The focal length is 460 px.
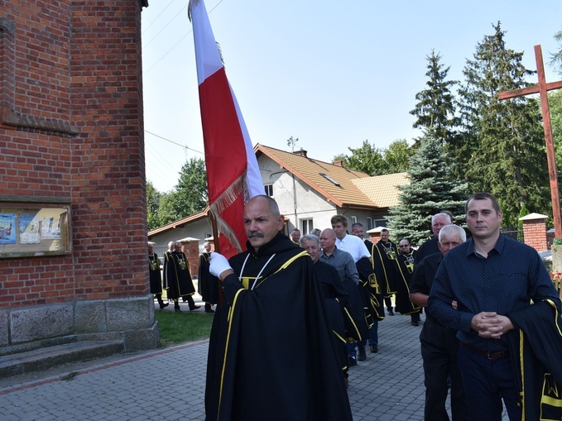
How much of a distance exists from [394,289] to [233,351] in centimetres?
859

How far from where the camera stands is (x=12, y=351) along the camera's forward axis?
260 inches

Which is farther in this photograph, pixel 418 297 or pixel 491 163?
pixel 491 163

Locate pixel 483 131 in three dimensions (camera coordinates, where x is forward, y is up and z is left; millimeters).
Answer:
(34816, 5910, -15243)

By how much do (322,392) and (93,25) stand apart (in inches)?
290

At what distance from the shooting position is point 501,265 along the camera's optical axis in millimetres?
2972

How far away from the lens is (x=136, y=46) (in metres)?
7.95

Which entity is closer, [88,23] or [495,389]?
[495,389]

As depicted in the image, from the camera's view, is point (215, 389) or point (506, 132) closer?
point (215, 389)

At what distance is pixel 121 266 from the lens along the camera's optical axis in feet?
24.9

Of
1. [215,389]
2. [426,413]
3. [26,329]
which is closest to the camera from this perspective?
[215,389]

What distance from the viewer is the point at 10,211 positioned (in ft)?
22.2

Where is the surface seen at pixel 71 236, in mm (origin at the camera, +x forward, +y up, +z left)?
(7361, -420, 3323)

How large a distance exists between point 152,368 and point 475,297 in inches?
202

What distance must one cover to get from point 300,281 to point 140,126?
6.08 meters

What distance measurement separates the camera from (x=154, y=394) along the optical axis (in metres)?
5.55

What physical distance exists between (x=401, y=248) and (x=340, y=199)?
1472 cm

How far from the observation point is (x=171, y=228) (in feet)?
100

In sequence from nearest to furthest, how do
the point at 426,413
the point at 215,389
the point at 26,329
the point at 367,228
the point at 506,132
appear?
the point at 215,389 < the point at 426,413 < the point at 26,329 < the point at 367,228 < the point at 506,132

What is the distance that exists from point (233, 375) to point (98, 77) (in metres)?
6.61

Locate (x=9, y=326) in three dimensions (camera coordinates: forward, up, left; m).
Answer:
(6.59, -1.64, 3.85)

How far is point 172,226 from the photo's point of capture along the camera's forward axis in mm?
30028

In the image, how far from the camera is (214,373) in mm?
2952
